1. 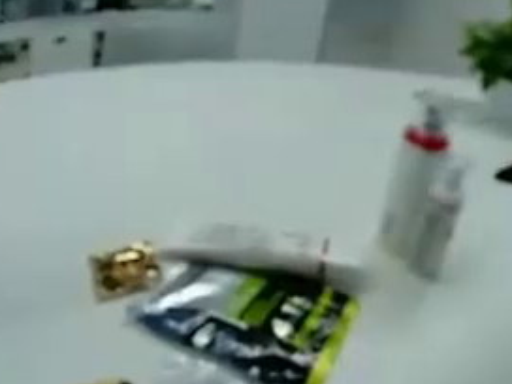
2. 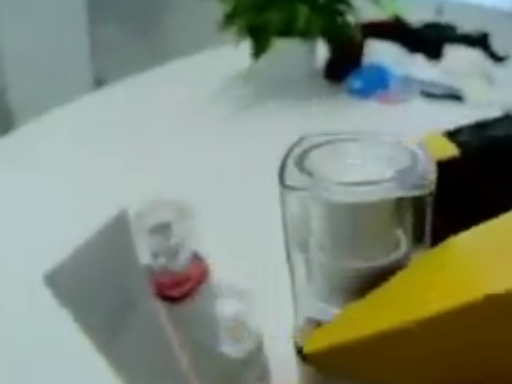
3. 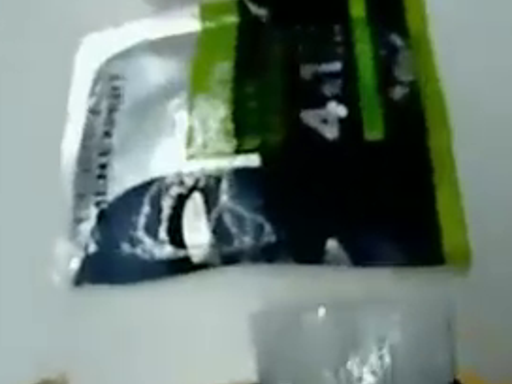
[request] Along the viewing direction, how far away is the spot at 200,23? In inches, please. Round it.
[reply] 6 inches.
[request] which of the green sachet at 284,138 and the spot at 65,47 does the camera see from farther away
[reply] The spot at 65,47.
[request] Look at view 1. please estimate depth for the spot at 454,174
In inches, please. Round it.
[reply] 12 inches.
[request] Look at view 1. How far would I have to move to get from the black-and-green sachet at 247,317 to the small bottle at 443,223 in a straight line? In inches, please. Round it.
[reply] 8 inches.
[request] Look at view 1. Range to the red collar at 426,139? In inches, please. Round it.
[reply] 13 inches.
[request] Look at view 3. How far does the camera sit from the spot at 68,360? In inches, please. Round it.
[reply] 6 inches.
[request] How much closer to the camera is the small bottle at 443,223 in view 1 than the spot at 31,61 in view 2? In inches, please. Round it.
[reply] 78 inches.
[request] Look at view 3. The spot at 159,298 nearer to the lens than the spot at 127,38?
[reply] Yes.
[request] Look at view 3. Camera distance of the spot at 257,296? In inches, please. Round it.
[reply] 5 inches.
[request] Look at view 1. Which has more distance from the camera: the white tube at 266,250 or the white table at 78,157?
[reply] The white table.
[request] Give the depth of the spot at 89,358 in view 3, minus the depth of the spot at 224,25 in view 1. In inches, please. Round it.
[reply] -45 inches.
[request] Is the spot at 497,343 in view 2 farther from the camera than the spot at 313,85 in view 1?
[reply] No.
